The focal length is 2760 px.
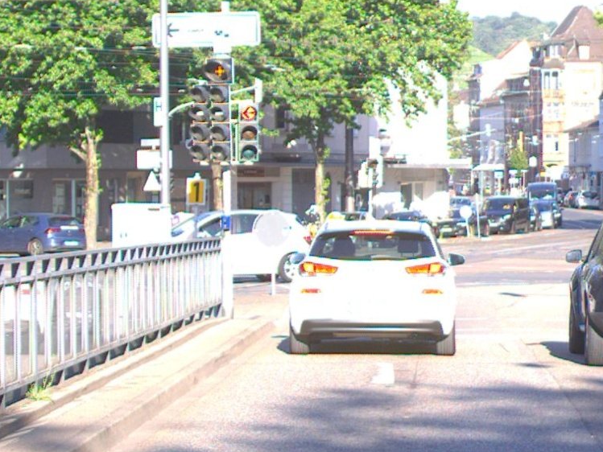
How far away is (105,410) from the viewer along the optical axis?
746 inches

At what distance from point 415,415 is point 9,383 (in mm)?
4284

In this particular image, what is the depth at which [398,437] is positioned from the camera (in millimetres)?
18678

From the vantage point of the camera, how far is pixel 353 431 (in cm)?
1915

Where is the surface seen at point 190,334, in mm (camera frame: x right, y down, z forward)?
(-1151, 1124, 28754)

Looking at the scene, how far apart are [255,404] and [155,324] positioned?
12.3 ft

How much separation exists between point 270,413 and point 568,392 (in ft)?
12.3

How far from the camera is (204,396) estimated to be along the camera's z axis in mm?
22655

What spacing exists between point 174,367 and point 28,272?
246 inches

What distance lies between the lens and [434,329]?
29048 mm

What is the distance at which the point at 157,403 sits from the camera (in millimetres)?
19916

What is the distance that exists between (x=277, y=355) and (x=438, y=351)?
1868 millimetres

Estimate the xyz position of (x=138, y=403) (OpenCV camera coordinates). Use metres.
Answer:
(-1.17, 1.27, 19.90)

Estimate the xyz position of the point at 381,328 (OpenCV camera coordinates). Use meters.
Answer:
(0.84, 1.08, 29.17)

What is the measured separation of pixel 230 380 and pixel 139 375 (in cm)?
244

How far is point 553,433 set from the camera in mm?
19091

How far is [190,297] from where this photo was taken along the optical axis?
28.7 meters

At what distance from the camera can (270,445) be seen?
1790cm
